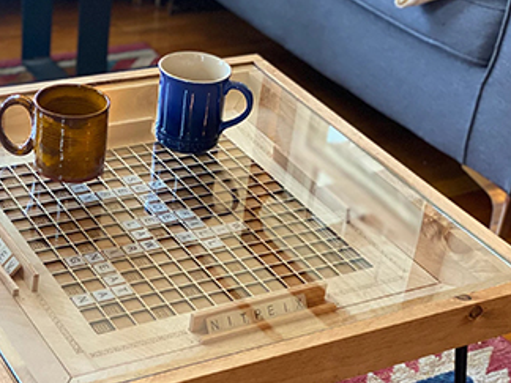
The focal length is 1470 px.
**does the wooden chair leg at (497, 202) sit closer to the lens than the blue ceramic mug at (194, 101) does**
no

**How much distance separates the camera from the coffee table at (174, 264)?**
~1.47 metres

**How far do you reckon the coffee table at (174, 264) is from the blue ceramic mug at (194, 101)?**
~0.23 metres

